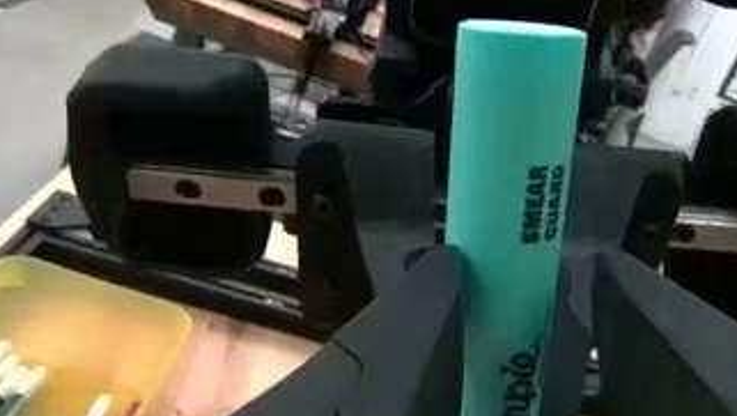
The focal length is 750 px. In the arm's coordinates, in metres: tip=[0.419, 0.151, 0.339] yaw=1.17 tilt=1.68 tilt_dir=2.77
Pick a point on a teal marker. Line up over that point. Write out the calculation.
Teal marker: at (520, 58)
Spot straight below the gripper: (544, 288)
Gap right in the image ≈ -0.015 m
Gap up in the image ≈ -0.004 m
Image right, in the arm's axes = (cos(yaw), sin(yaw)) = (cos(1.17), sin(1.17)) = (0.390, 0.921)
Image up, in the arm's axes = (-sin(yaw), cos(yaw)) = (-0.921, 0.390)
Move = gap right × image right + gap up × image up = -0.015 × (0.390, 0.921) + (-0.004) × (-0.921, 0.390) = (-0.002, -0.015) m
Target = tip + move = (0.419, 0.151) + (-0.002, -0.015) = (0.417, 0.136) m
Length of the move = √((-0.002)² + (-0.015)²) = 0.015 m
Lined up to begin with (within 0.02 m)? 0.015 < 0.02, so yes
